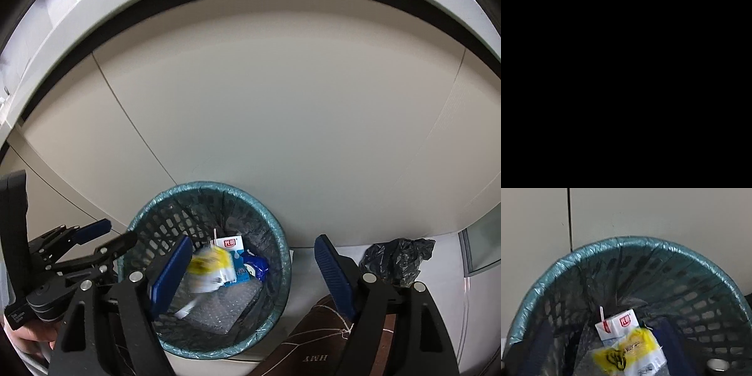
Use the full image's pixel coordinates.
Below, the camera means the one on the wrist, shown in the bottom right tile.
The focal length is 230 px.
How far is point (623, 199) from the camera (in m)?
0.210
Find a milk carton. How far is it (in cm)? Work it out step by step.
Position in the image: (617, 325)
Edges: (612, 315), (622, 337)
Apparent size = √((622 - 612)² + (337 - 315)²) = 24 px
Real size ≈ 3.9 cm
Distance from the camera = focal length · real size / apparent size = 230 · 3.9 / 24 = 37.4 cm
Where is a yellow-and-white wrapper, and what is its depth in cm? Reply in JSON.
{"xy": [629, 357], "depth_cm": 33.2}
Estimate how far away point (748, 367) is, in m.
0.215
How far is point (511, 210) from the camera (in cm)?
19.5
